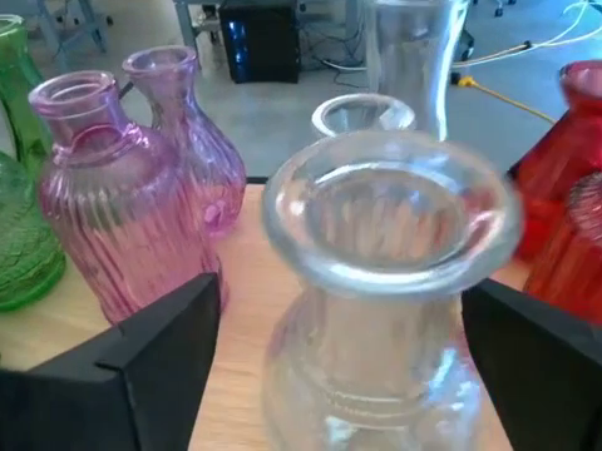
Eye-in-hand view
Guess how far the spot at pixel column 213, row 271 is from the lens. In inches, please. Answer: Approximately 8.5 inches
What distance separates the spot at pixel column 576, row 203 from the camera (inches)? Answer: Approximately 5.6 inches
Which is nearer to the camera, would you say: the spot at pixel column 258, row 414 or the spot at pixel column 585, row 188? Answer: The spot at pixel column 585, row 188
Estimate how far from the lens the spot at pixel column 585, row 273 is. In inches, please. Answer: Approximately 5.5 inches
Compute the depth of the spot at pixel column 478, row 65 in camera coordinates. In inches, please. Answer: Approximately 111.1 inches
